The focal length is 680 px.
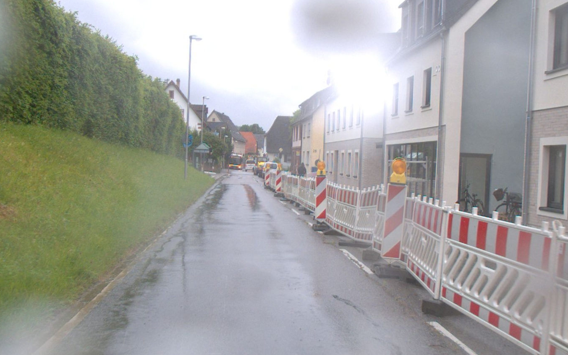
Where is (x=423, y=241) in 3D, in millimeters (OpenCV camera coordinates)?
(2009, 870, 9837)

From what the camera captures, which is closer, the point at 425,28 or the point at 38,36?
the point at 38,36

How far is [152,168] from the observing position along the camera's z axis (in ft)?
96.9

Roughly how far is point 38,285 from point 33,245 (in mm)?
1775

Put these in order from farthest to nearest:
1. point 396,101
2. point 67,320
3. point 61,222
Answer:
point 396,101 → point 61,222 → point 67,320

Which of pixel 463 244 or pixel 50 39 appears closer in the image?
pixel 463 244

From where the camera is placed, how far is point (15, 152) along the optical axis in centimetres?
1207

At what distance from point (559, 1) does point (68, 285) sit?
479 inches

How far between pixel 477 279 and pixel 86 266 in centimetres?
465

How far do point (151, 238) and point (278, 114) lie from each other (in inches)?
194

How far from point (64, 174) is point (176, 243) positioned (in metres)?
2.94

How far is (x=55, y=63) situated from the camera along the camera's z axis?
20.4m

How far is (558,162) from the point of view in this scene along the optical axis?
1517 cm

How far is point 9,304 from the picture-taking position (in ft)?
20.7

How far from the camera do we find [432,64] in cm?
2457

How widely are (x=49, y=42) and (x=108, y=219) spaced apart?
28.6ft

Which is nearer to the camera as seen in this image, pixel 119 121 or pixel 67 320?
pixel 67 320

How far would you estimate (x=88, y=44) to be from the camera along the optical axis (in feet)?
76.0

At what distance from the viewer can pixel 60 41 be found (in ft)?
66.3

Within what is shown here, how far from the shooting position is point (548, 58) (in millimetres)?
15246

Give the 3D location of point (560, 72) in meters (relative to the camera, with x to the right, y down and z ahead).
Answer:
(5.90, -2.14, 14.65)

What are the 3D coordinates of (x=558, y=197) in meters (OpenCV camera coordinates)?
(6.08, 0.43, 15.25)

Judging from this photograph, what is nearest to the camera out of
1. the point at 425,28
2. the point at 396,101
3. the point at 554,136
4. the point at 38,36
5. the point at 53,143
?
the point at 554,136
